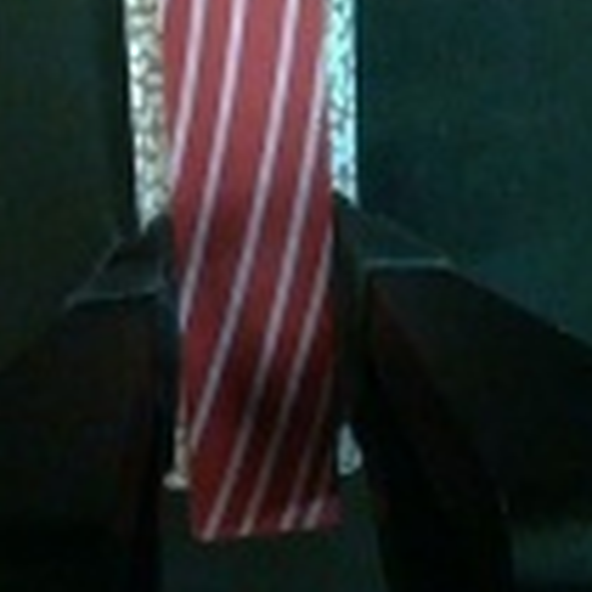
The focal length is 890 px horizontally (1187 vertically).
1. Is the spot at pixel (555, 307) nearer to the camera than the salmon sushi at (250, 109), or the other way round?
The salmon sushi at (250, 109), I think.
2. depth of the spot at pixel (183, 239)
Looks like 0.128 m.
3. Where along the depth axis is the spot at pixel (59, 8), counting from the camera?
It's roughly 0.149 m from the lens.
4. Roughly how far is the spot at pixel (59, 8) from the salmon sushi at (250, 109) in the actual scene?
Around 0.045 m, point to point.
